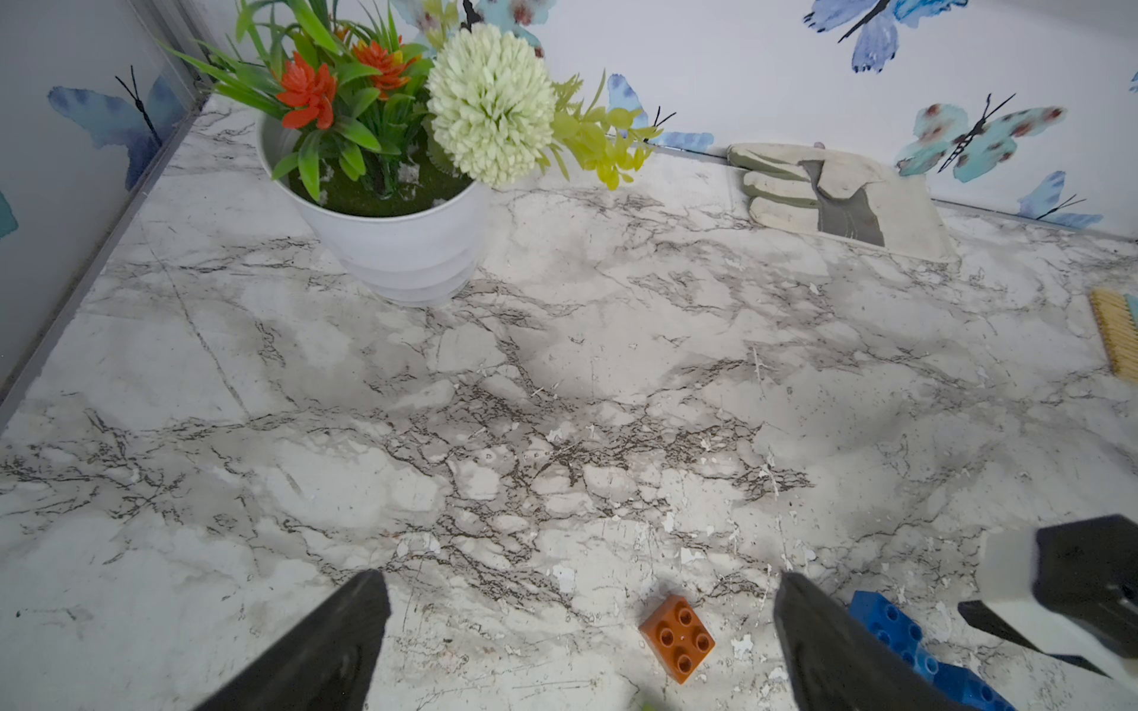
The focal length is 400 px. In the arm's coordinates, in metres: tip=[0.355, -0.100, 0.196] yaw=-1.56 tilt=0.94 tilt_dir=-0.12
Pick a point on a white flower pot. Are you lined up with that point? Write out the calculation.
White flower pot: pixel (412, 255)
Where the gripper would land, going straight down: (525, 579)
Error right in the picture ≈ -0.082 m
Error up in the picture ≈ 0.164 m
Picture right, in the arm's axes = (cos(yaw), sin(yaw)) = (cos(-1.56), sin(-1.56)) = (0.011, -1.000)
Picture up, in the arm's axes = (-sin(yaw), cos(yaw)) = (1.000, 0.011)
Move = error right × picture right + error up × picture up = -0.082 × (0.011, -1.000) + 0.164 × (1.000, 0.011) = (0.163, 0.084) m
New position = tip + move = (0.355, -0.100) + (0.163, 0.084) = (0.518, -0.016) m
Distance to move = √(0.163² + 0.084²) = 0.183 m
Lined up (within 0.02 m)? 0.183 ≥ 0.02, so no
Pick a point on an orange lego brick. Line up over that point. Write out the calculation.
Orange lego brick: pixel (673, 630)
Where the gripper would land, going straight down: (525, 579)
Error right in the picture ≈ 0.090 m
Error up in the picture ≈ -0.026 m
Picture right, in the arm's axes = (cos(yaw), sin(yaw)) = (cos(-1.56), sin(-1.56)) = (0.011, -1.000)
Picture up, in the arm's axes = (-sin(yaw), cos(yaw)) = (1.000, 0.011)
Move = error right × picture right + error up × picture up = 0.090 × (0.011, -1.000) + (-0.026) × (1.000, 0.011) = (-0.025, -0.090) m
New position = tip + move = (0.355, -0.100) + (-0.025, -0.090) = (0.330, -0.190) m
Distance to move = √((-0.025)² + (-0.090)²) = 0.093 m
Already lined up (within 0.02 m)? 0.093 ≥ 0.02, so no
